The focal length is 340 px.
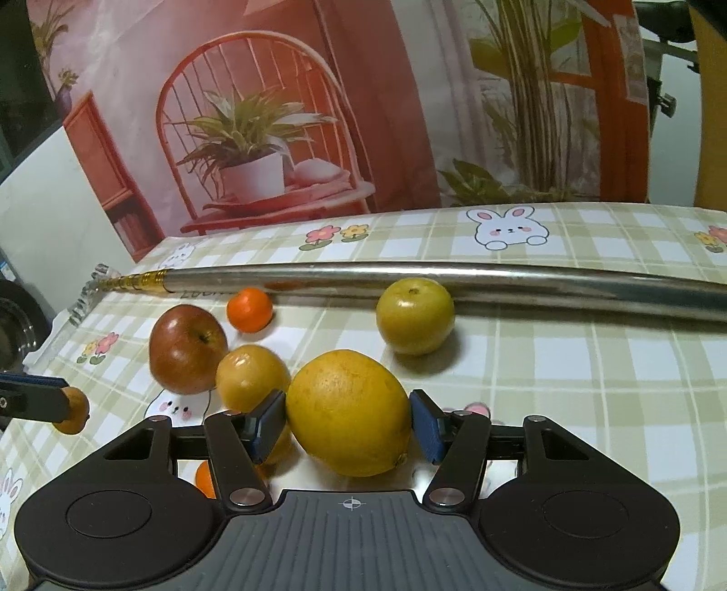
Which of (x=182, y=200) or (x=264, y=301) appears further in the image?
(x=182, y=200)

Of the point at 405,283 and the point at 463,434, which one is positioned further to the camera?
the point at 405,283

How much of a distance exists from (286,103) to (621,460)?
1.994ft

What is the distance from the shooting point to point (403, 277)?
0.231 metres

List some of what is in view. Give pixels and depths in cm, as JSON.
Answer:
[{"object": "large yellow citrus", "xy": [347, 411], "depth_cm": 12.0}]

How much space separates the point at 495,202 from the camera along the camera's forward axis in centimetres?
50.9

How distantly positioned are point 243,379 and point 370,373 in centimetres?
8.7

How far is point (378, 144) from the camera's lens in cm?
50.5

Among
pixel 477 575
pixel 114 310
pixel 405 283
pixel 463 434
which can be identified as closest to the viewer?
pixel 477 575

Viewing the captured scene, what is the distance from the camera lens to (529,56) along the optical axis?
324 mm

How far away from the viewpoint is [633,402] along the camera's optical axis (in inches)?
5.22

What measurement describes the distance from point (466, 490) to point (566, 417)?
125 millimetres

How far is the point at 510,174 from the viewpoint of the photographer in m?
0.469

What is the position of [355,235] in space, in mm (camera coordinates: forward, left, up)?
(354, -7, 87)

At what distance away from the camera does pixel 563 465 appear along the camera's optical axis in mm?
60

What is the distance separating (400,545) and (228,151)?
670mm

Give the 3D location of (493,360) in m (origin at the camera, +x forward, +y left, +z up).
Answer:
(0.188, -0.085, -0.025)

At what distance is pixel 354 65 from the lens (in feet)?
1.354
